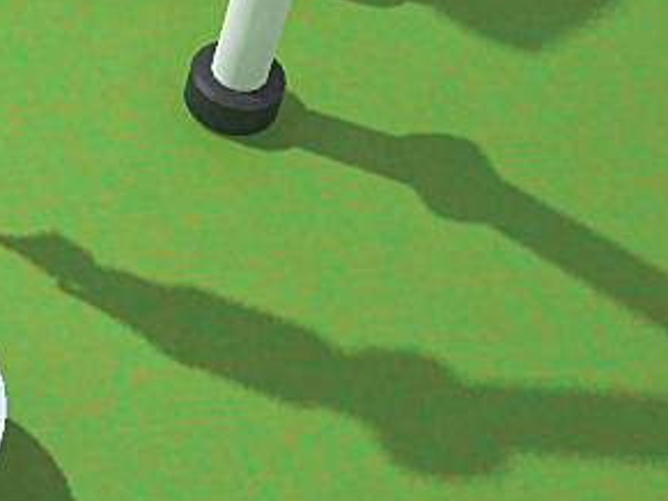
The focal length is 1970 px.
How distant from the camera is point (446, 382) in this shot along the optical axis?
51.73 inches

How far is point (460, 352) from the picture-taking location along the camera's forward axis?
1.333 metres

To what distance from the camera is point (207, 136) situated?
140.5 cm

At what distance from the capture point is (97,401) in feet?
4.050
